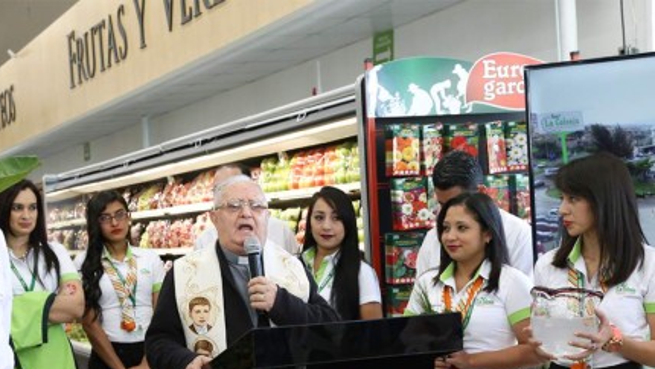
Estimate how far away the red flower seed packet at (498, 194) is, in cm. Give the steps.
Edges: (501, 174), (501, 210)
Real span ~ 16.2 cm
Apparent span = 210 - 174 = 36 px
Focal length ~ 1030 px
Depth = focal length * real span / apparent span = 1030 * 16.2 / 36 = 463.5 cm
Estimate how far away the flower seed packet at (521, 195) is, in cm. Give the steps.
Edges: (521, 173), (522, 218)
Real span ~ 20.5 cm
Apparent span = sqrt((522 - 521)**2 + (218 - 173)**2) = 45 px
Depth = focal length * real span / apparent span = 1030 * 20.5 / 45 = 469.2 cm
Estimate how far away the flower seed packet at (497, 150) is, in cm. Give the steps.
Edges: (494, 121), (498, 173)
Real span ~ 23.3 cm
Apparent span = sqrt((498 - 494)**2 + (173 - 121)**2) = 52 px
Depth = focal length * real span / apparent span = 1030 * 23.3 / 52 = 461.5 cm
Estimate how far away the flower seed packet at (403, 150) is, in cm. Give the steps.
Edges: (402, 125), (402, 176)
Real span ~ 22.8 cm
Apparent span = 176 - 125 = 51 px
Depth = focal length * real span / apparent span = 1030 * 22.8 / 51 = 460.5 cm
